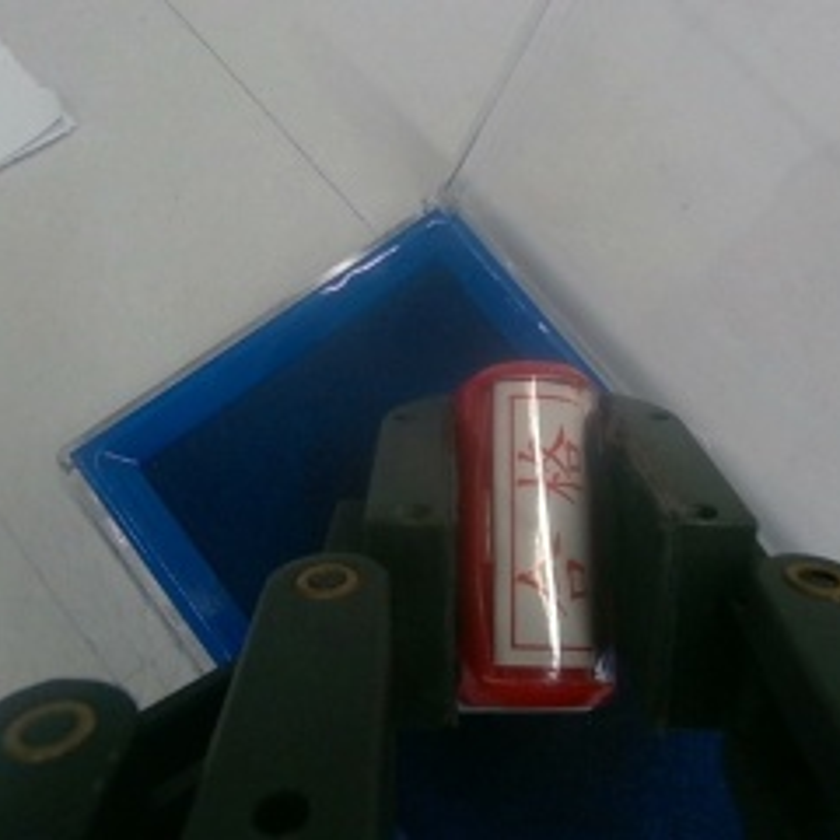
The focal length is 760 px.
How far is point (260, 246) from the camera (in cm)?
16.0
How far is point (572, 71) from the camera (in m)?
0.18
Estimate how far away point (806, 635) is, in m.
0.06
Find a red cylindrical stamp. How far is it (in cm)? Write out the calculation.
Location: (526, 617)
Edges: (531, 362), (535, 708)
Size in pixels = sqrt((535 - 531)**2 + (708 - 362)**2) = 346 px
Actual size ~ 4.2 cm
Distance from the camera = focal length * actual size / size in pixels = 760 * 4.2 / 346 = 9.2 cm
